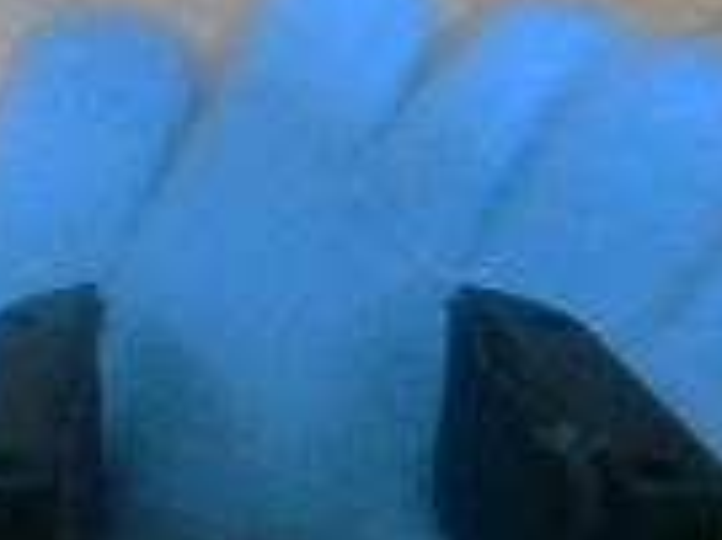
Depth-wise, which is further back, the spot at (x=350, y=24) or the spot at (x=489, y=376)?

The spot at (x=350, y=24).

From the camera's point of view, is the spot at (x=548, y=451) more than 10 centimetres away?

No.

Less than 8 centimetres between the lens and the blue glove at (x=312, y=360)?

No.

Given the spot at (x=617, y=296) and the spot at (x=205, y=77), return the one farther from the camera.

The spot at (x=205, y=77).

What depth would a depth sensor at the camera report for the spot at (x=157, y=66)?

Approximately 12.9 centimetres.

